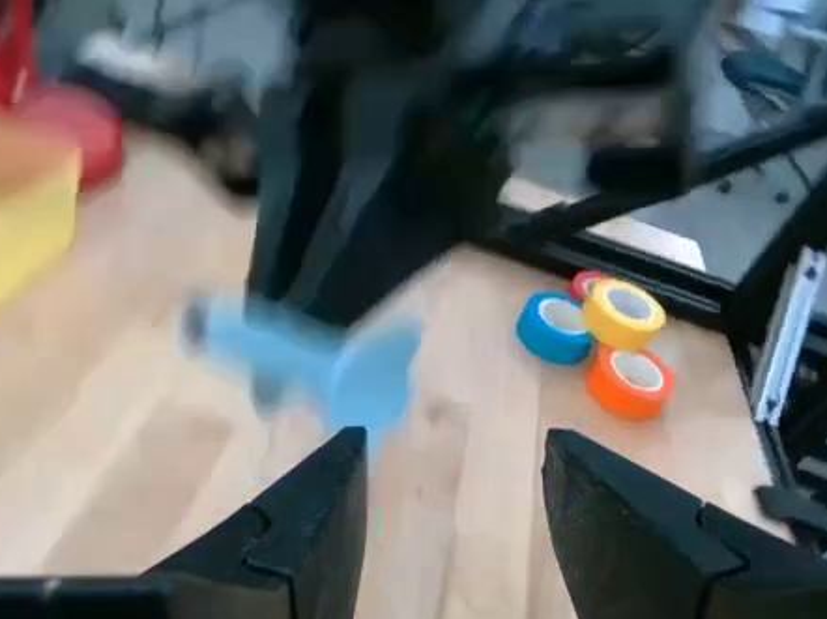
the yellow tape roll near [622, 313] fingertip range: 416 mm
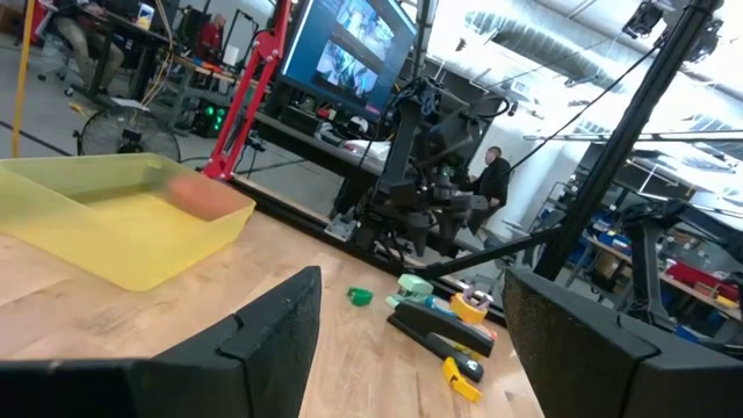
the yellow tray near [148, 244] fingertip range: 346 mm
